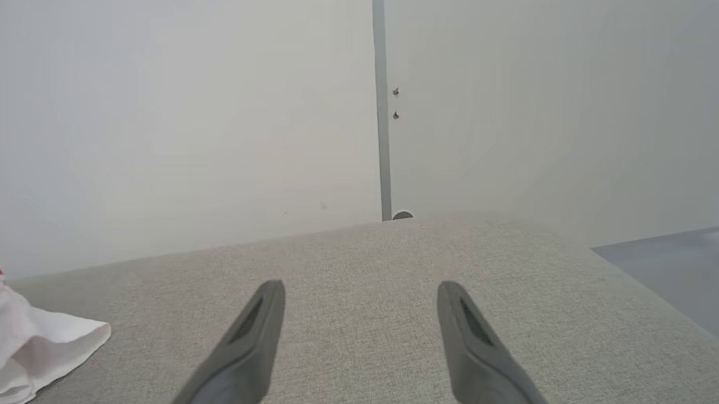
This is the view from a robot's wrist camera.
Of point x=599, y=391 and point x=589, y=82, the one sitting further away is point x=589, y=82.
Along the camera's viewing axis, point x=630, y=255 is 1.009 meters out.
As far as I can tell, point x=182, y=124 is 0.567 meters from the camera.
The nearer to the camera, of point x=250, y=261 and point x=702, y=310, is point x=250, y=261.
The distance from point x=182, y=124 to point x=702, y=310 is 1.062 meters.
